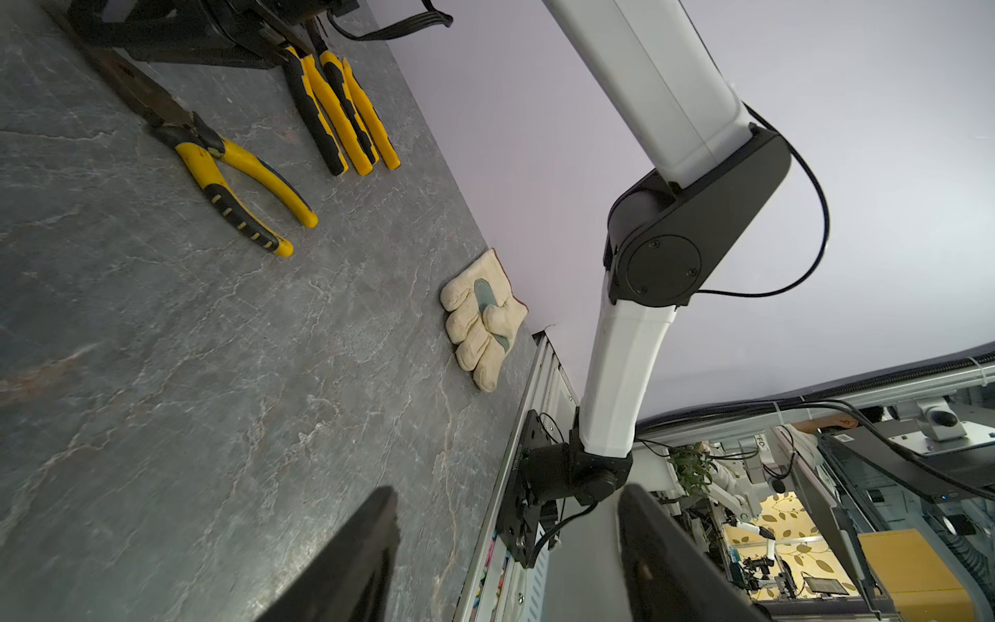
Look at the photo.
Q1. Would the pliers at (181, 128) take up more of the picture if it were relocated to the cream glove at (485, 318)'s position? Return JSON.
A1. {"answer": "no"}

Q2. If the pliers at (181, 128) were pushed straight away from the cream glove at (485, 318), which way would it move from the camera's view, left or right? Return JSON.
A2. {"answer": "left"}

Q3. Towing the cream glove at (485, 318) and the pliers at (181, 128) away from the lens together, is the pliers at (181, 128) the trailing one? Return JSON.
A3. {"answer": "yes"}

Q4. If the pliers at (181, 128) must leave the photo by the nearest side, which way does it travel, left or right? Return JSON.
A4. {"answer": "left"}

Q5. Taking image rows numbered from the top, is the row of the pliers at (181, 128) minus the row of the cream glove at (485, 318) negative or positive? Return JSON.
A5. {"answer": "negative"}

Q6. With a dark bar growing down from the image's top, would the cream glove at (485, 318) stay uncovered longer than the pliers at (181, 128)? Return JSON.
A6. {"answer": "yes"}

